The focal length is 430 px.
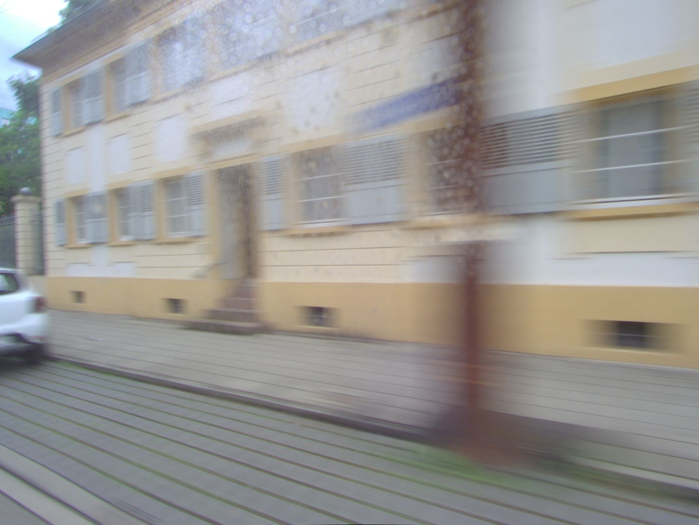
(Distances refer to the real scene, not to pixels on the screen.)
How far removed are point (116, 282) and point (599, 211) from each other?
37.3ft

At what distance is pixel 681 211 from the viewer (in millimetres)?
4934

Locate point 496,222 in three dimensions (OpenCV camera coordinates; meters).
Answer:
(1.00, -0.26, 2.91)

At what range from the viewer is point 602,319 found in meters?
5.38

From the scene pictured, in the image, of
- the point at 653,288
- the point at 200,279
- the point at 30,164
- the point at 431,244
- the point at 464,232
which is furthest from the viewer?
the point at 30,164

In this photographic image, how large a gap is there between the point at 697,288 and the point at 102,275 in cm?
1310

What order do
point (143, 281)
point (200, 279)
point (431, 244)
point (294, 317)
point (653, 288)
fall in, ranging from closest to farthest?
point (653, 288) < point (431, 244) < point (294, 317) < point (200, 279) < point (143, 281)

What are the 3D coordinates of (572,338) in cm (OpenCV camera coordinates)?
(293, 97, 556)

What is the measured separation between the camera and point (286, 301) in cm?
811

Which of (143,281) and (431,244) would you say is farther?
(143,281)

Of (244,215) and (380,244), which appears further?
(244,215)

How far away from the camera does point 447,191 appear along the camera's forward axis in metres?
3.03

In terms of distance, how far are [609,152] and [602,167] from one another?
218mm

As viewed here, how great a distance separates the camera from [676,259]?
4996 millimetres

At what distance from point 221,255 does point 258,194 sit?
1.78m

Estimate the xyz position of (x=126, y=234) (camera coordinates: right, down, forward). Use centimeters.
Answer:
(-621, -76, 1217)

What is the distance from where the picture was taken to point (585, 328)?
18.0ft

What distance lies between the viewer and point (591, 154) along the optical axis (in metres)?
6.12

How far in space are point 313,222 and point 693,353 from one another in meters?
5.84

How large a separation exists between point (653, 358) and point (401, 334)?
10.9 ft

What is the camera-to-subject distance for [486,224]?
294 cm

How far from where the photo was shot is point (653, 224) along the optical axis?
5103mm
